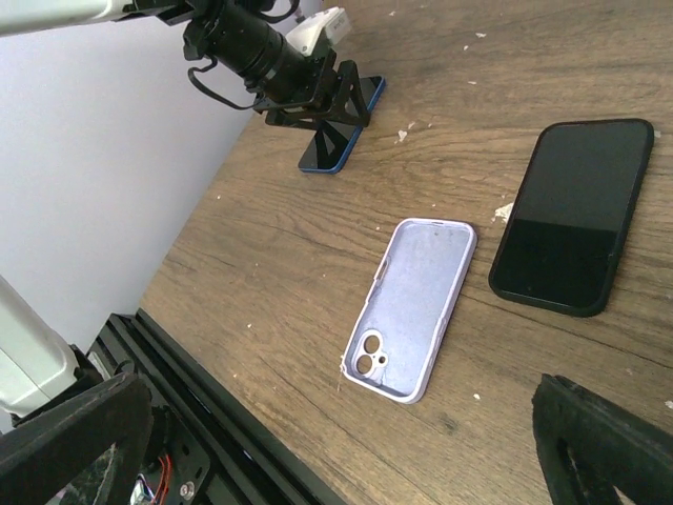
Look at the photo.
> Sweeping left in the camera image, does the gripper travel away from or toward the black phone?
away from
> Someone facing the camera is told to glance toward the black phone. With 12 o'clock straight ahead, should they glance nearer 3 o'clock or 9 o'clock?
9 o'clock
